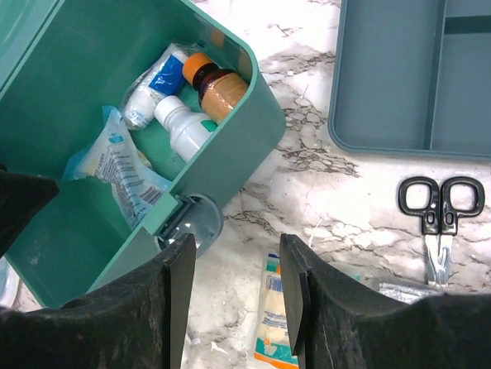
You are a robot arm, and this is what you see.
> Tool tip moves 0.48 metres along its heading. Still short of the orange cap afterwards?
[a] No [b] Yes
a
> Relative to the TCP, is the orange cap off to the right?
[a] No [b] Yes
a
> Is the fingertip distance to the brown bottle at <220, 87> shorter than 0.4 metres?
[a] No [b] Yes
b
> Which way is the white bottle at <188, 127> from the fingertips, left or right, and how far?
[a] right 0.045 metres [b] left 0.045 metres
b
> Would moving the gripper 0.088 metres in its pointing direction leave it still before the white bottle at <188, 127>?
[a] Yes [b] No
a
